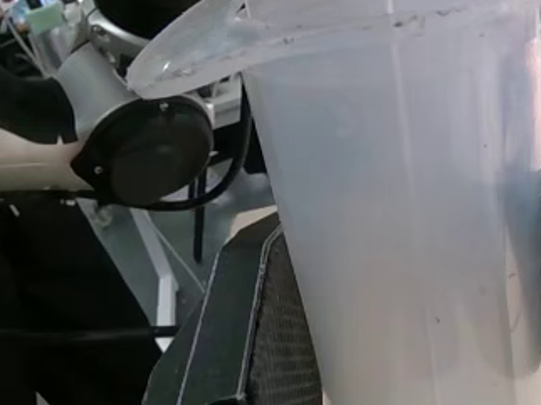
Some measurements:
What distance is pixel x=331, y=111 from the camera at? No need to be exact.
3in
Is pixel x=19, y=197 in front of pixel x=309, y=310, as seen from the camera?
no
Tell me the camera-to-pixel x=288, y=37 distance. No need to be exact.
3in
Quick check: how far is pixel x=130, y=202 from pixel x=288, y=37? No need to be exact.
10in
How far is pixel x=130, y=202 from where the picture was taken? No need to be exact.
13in
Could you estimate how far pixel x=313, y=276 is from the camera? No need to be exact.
3in
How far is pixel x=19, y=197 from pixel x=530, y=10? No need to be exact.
11in
